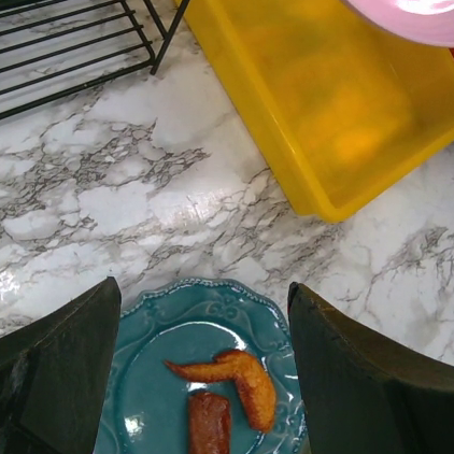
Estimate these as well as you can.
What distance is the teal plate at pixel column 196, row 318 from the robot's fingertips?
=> 21.4 cm.
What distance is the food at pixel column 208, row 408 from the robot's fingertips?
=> 22.2 cm.
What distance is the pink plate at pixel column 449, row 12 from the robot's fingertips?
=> 26.2 cm.
